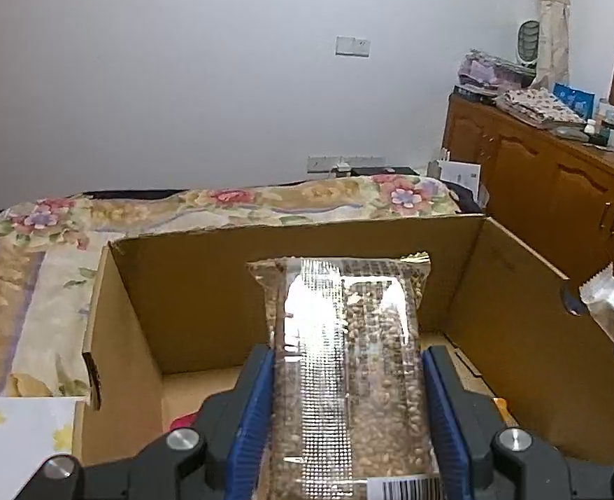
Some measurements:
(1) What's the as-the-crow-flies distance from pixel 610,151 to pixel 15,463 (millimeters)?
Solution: Around 1878 mm.
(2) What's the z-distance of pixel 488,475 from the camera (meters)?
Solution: That's 0.066 m.
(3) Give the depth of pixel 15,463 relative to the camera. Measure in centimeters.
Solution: Pixel 15,463 sits about 22.7 cm away.
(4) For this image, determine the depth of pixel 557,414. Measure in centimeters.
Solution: Close to 25.5 cm.
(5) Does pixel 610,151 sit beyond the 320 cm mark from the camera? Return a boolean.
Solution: False
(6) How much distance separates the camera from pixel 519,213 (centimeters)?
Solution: Somewhere near 170.5 cm.
